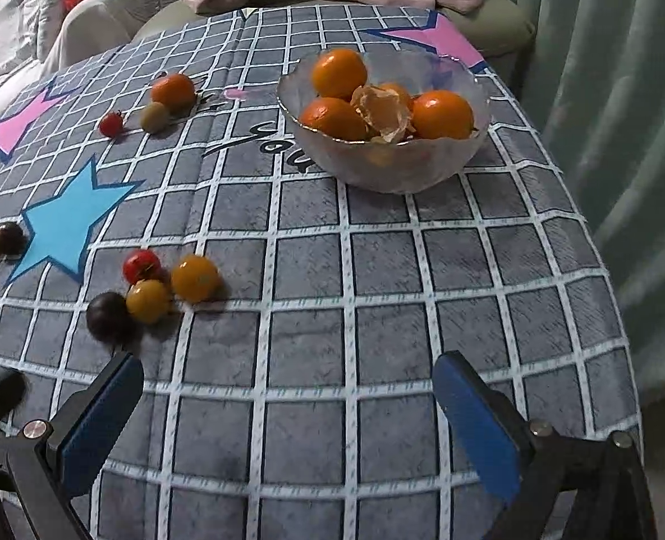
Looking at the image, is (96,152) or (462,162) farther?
(96,152)

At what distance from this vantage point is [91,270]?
176 millimetres

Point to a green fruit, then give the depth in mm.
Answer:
(155, 116), 234 mm

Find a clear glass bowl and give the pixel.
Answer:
(453, 165)

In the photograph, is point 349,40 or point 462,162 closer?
point 462,162

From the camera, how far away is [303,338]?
0.509 feet

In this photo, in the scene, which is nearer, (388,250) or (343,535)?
(343,535)

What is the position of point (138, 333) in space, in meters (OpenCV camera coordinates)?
(-0.099, 0.034, 0.155)

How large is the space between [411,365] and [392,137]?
0.12 metres

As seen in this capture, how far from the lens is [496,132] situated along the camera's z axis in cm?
22.4

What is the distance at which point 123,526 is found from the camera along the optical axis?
103 mm

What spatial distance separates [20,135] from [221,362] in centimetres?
44.7

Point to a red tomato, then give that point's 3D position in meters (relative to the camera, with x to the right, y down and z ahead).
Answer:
(111, 123), at (-0.191, -0.130, 0.239)

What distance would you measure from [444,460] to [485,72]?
1.062 ft

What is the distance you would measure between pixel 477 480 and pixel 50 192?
1.174 feet

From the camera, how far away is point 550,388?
135 millimetres

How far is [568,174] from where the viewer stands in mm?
612

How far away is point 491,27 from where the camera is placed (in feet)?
1.85

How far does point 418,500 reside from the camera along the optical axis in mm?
116

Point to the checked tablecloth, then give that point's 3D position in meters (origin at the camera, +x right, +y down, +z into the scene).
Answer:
(352, 323), at (0.009, 0.024, 0.159)

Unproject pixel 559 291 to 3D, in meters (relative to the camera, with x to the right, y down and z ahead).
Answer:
(0.125, 0.013, 0.159)
